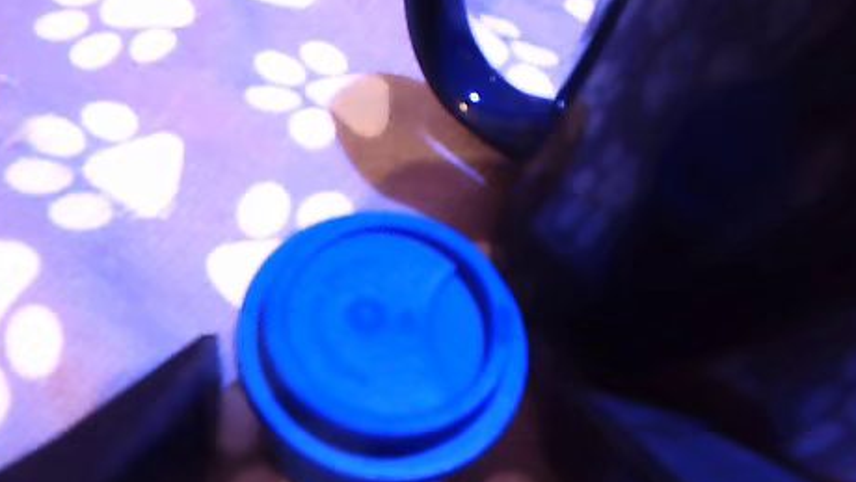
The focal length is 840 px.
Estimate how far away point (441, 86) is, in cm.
16.6
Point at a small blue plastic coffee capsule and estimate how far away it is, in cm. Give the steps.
Pixel: (382, 354)
Opposite edges: (256, 410), (508, 291)
Apparent size = sqrt((508 - 256)**2 + (410 - 291)**2) = 279 px
Actual size ~ 3.4 cm
Distance = focal length * actual size / apparent size = 840 * 3.4 / 279 = 10.2 cm
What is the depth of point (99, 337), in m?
0.138
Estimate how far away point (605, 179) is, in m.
0.114
